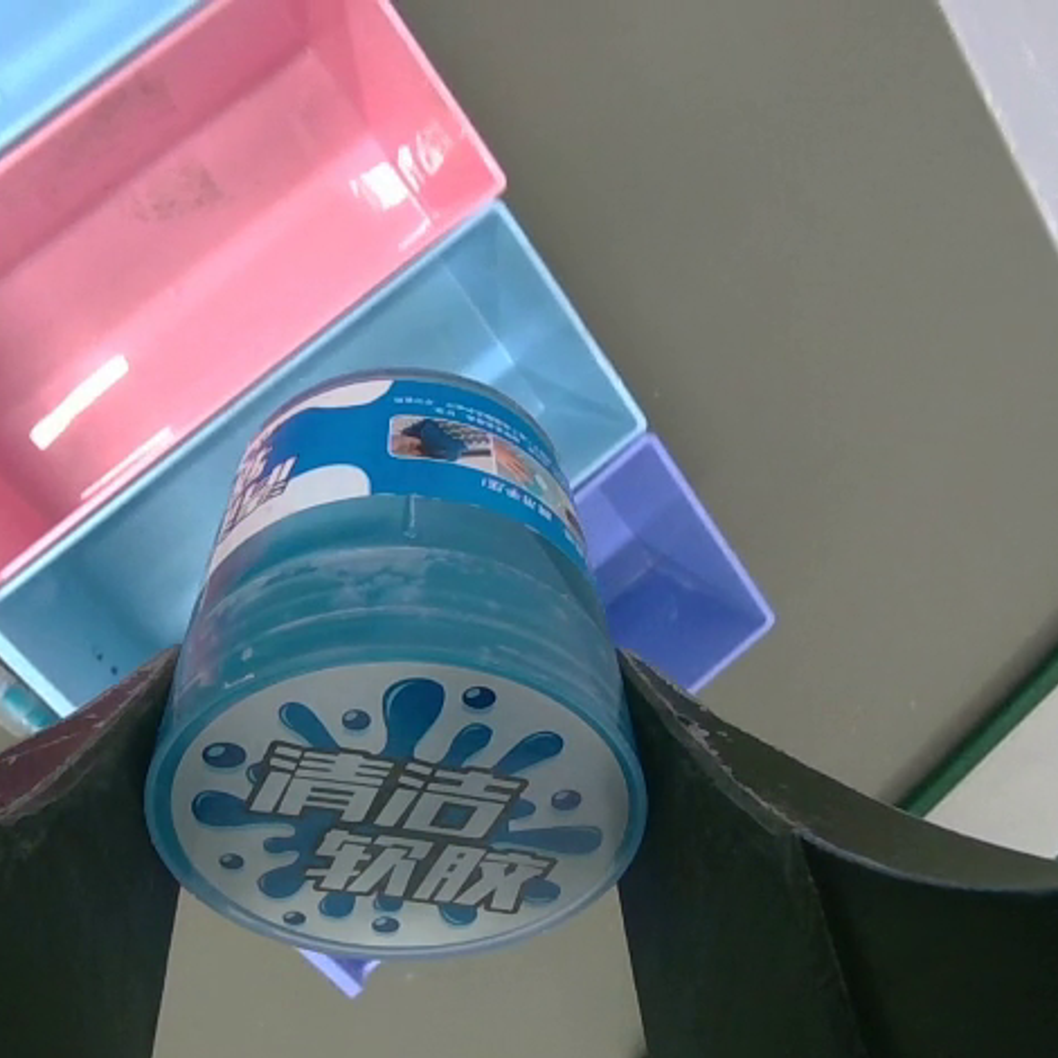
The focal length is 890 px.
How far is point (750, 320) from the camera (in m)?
0.32
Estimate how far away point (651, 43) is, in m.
0.29
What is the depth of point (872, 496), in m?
0.34
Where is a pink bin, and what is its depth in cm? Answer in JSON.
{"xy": [111, 293], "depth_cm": 26.9}
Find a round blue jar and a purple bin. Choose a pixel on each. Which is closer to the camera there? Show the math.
Round blue jar: pixel (392, 676), depth ≈ 9.5 cm
Purple bin: pixel (662, 586), depth ≈ 31.1 cm
Comparison: 9.5 < 31.1
Answer: round blue jar
